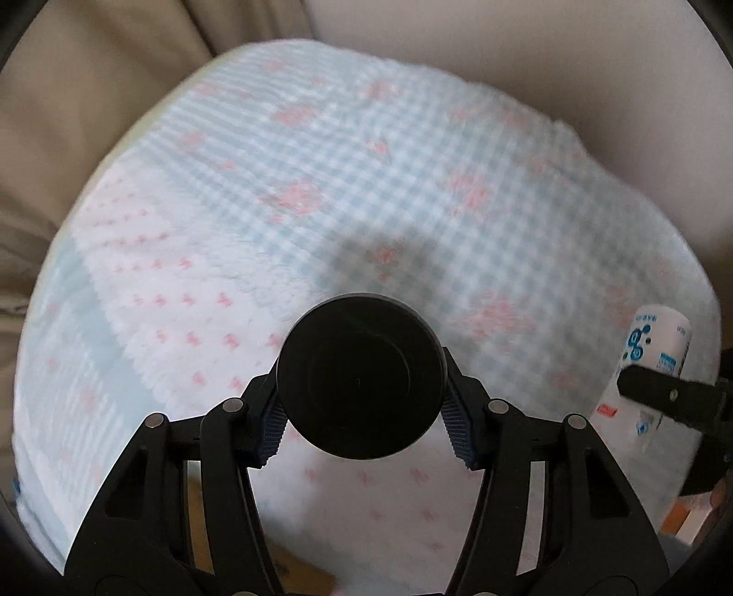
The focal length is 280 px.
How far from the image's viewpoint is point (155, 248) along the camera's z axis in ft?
0.73

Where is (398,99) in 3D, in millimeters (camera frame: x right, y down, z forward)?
(34, -197, 253)

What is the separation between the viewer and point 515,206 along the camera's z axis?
0.671ft

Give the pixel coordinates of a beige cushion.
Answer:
(92, 114)

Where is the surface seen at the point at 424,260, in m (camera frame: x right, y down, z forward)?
(0.042, -0.017, 0.199)

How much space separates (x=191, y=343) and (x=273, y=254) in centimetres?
10.0

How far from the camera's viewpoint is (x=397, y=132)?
0.777 ft

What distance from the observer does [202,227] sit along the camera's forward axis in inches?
8.97

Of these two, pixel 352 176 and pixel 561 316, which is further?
pixel 352 176

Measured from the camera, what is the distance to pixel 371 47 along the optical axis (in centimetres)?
42.7

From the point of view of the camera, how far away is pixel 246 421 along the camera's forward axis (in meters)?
0.07

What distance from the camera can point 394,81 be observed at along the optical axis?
0.869ft

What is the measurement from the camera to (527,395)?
164mm

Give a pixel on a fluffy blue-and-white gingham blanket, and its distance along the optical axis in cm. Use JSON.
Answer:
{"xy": [412, 183], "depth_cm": 21.8}

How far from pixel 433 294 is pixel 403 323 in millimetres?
114

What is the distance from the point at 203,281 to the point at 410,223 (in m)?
0.18

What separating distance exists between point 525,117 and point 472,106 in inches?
2.46

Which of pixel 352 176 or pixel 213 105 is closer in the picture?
pixel 352 176

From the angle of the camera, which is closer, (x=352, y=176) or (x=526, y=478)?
(x=526, y=478)
